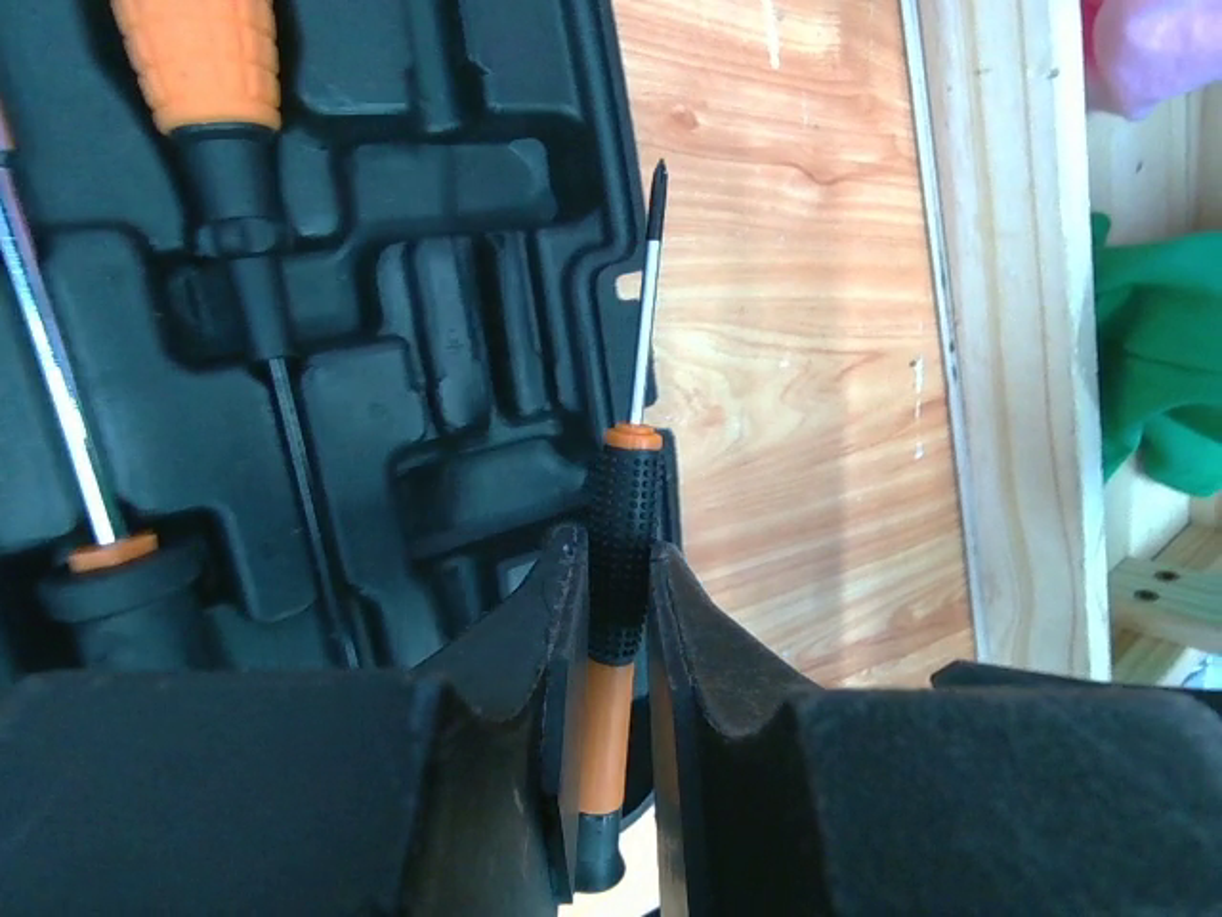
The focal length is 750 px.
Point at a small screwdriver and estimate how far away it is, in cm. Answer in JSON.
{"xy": [625, 478], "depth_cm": 13.7}
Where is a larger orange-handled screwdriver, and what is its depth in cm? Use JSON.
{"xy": [205, 58], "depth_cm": 12.6}
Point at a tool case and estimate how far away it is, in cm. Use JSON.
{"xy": [461, 180], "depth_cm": 16.9}
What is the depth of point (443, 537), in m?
0.173
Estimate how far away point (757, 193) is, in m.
0.239
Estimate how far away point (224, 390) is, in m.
0.140
